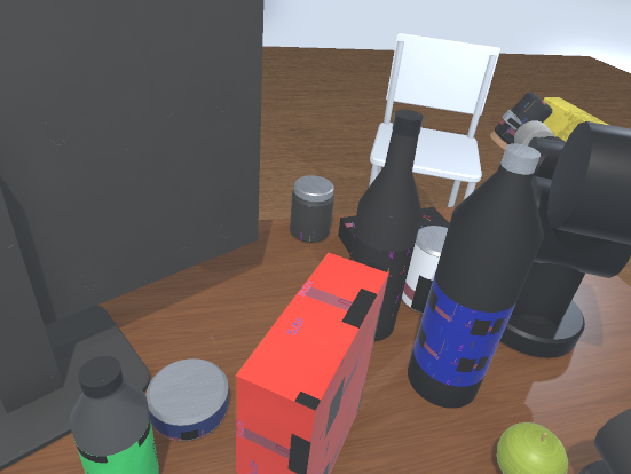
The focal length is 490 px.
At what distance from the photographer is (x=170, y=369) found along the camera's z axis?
0.544 metres

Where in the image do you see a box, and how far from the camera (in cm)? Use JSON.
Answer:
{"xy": [306, 385], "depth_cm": 33.5}

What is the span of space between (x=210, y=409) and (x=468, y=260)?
0.301 m

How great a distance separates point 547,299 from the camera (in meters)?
0.628

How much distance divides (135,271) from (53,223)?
116mm

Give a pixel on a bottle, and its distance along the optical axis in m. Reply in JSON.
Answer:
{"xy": [478, 282], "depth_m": 0.467}

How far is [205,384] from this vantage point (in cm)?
53.2

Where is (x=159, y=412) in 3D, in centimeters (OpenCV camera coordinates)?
(-15.7, 17.8, 50.0)

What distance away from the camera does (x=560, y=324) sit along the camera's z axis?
2.153 feet

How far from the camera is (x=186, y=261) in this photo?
61.0 centimetres

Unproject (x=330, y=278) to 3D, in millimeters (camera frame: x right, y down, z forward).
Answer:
(13, 37, 430)

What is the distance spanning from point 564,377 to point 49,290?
0.618 m

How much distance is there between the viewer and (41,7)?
1.248 ft

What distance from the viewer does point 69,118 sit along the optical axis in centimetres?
43.5

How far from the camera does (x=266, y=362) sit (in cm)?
34.9

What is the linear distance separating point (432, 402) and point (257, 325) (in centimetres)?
24.3
